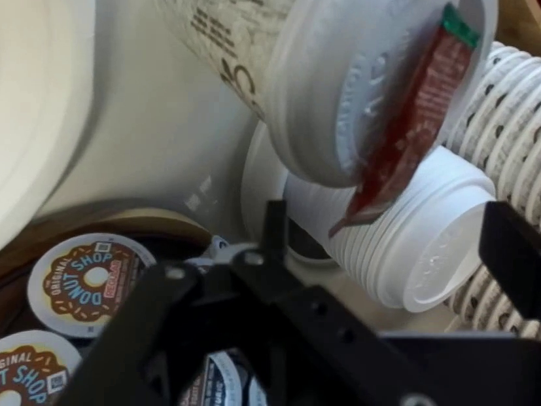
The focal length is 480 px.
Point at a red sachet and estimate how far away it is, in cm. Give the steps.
Pixel: (409, 123)
Endpoints: (363, 224), (466, 23)
Apparent size = √((466 − 363)² + (224 − 23)²) = 226 px
True size ≈ 7.5 cm
Depth = focal length × true size / apparent size = 480 × 7.5 / 226 = 15.9 cm
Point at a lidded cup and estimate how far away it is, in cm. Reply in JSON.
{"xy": [259, 27], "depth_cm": 14.4}
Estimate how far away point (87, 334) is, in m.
0.179
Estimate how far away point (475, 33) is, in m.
0.155
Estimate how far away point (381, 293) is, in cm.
25.0
